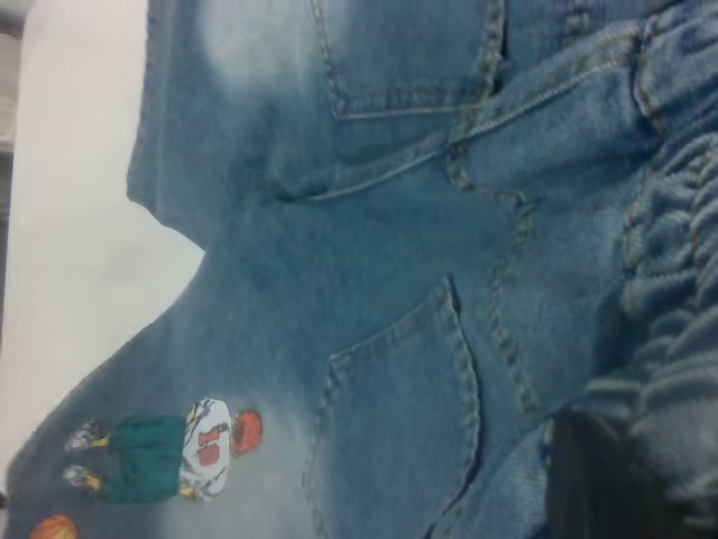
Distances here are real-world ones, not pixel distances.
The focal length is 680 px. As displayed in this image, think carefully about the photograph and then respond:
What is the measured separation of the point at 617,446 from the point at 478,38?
224mm

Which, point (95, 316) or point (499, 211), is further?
point (95, 316)

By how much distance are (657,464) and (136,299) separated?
514 millimetres

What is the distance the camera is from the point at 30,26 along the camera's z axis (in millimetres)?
843

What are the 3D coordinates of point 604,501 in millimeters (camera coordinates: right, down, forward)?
(34, 31, 95)

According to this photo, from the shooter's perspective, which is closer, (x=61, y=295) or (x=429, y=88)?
(x=429, y=88)

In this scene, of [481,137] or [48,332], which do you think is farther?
[48,332]

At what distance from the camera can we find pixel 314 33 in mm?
358

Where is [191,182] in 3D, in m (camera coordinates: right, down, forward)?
(-0.105, -0.061, 0.445)

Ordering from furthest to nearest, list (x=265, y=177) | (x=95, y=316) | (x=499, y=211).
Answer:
(x=95, y=316) > (x=265, y=177) > (x=499, y=211)

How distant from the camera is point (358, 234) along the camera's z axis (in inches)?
13.47

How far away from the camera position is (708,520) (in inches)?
3.55

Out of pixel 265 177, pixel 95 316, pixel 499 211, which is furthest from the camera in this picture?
pixel 95 316

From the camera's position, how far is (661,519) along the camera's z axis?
91 mm

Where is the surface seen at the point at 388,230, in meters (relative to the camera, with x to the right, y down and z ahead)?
(0.017, -0.022, 0.330)

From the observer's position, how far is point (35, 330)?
2.496ft

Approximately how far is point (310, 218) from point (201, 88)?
136 mm

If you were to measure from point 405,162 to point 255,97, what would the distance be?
0.398 ft

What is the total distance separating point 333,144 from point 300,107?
0.105 ft

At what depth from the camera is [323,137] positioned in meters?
0.36

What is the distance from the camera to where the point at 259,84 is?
395 millimetres

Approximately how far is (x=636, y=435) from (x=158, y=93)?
44.9 cm

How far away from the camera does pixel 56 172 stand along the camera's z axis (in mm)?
737
